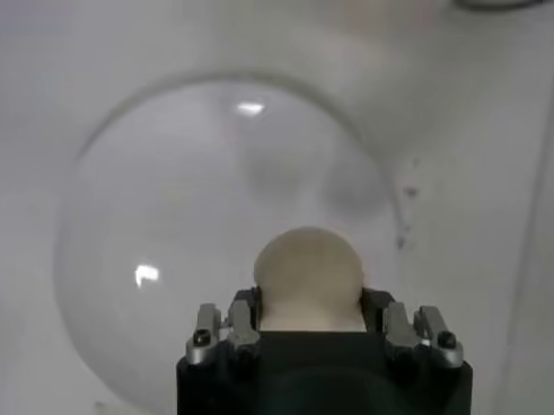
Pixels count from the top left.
Question: Find the distance between the spot at (x=501, y=220) and the camera. Use m.
Answer: roughly 0.350 m

Question: How far is the spot at (x=474, y=138) to the spot at (x=337, y=179), in m?
Answer: roughly 0.140 m

Question: Straight-line distance, the spot at (x=188, y=126) to the spot at (x=164, y=323), in m?
Answer: roughly 0.165 m

Question: Find the distance between the spot at (x=474, y=138) and the camera. Use m.
Answer: roughly 0.345 m

Question: How far into the scene is the spot at (x=385, y=72), counting from the camera, in m?
Answer: roughly 0.335 m

